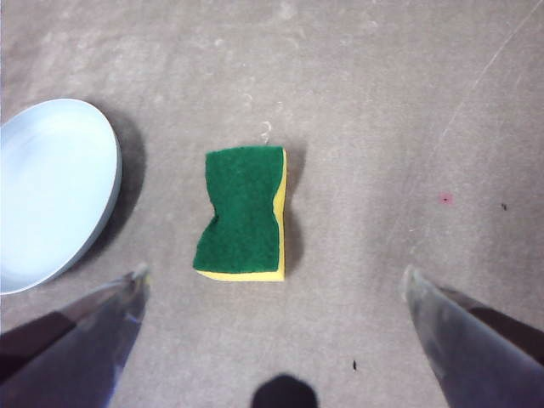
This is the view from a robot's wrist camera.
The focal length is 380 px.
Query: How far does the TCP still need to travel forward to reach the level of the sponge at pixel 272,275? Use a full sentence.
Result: The axial distance from the jaws to the sponge at pixel 272,275 is 4.8 in.
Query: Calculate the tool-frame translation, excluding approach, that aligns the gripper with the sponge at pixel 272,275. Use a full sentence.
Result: The sideways and vertical offset from the gripper's axis to the sponge at pixel 272,275 is 0.2 in to the left and 3.0 in down.
